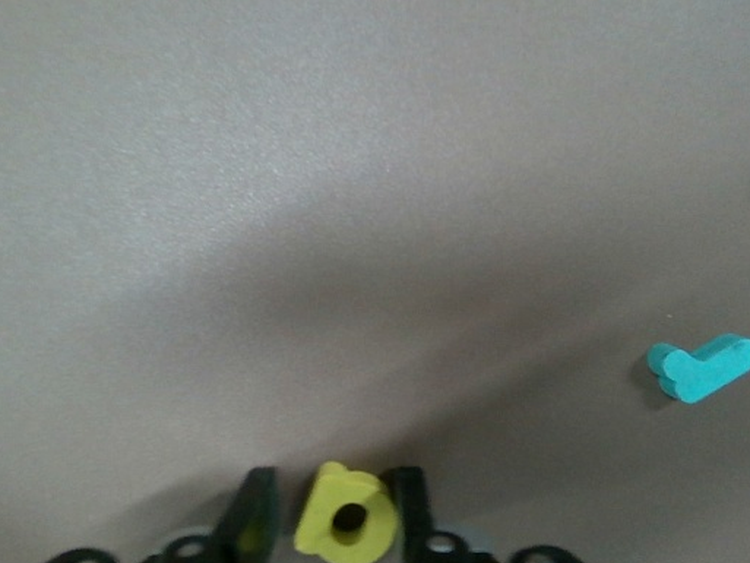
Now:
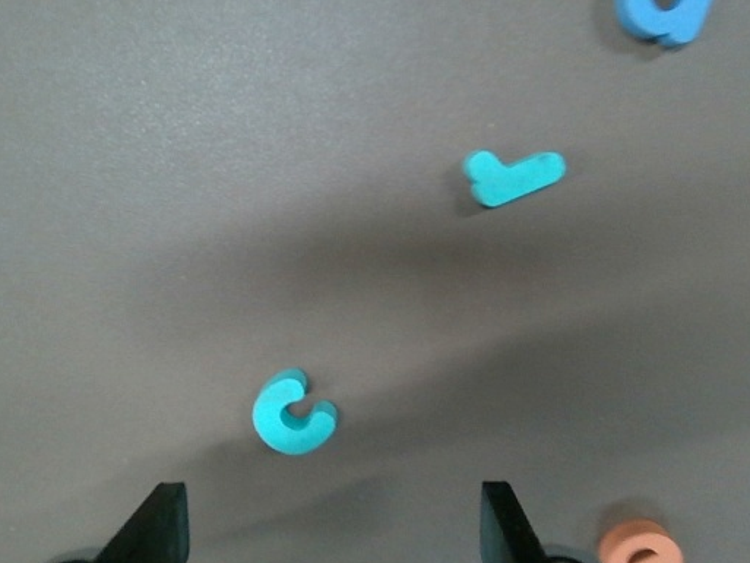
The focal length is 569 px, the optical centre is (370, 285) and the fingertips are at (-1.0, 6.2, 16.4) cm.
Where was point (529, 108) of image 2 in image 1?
[706, 292]
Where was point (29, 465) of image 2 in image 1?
out of view
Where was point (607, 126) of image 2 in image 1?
out of view
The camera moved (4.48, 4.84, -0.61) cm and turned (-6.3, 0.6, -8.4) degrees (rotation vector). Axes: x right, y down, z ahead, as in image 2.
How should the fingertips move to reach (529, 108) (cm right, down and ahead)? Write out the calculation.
Same point in image 1: (706, 292)
Lens distortion: small
Without the rotation = (706, 292) rotated by (6.3, -0.6, 8.4) degrees = (698, 278)
Parallax in y = 278 - 108 = 170 px
Pixels from centre = 278 - 285 = -7 px
Depth = (focal length × move down - pixels from centre × move ahead) / parallax = (569 × 4.84 - (-7) × (-0.61)) / 170 = (2753.96 - 4.27) / 170 = 2749.69 / 170 = 16.2 cm
Right of the camera = (x - centre x) × depth / focal length = (529 - 370) × 16.2 / 569 = 4.5 cm
Down from the camera = (y - centre y) × depth / focal length = (108 - 285) × 16.2 / 569 = -5.0 cm
Offset = (right, down, depth) - fingertips = (4.5, -5.0, 16.2) - (-1.0, 6.2, 16.4) = (5.5, -11.2, -0.2) cm
Is that point where the fingertips would close? no
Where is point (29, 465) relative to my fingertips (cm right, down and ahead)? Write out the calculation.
Same point in image 1: out of view, so can't triangulate
Depth by eye ≈ 17.8 cm
Right of the camera = (x - centre x) × depth / focal length = (29 - 370) × 17.8 / 569 = -10.7 cm
Down from the camera = (y - centre y) × depth / focal length = (465 - 285) × 17.8 / 569 = 5.6 cm
Offset = (right, down, depth) - fingertips = (-10.7, 5.6, 17.8) - (-1.0, 6.2, 16.4) = (-9.7, -0.6, 1.4) cm
Is that point where the fingertips would close? no
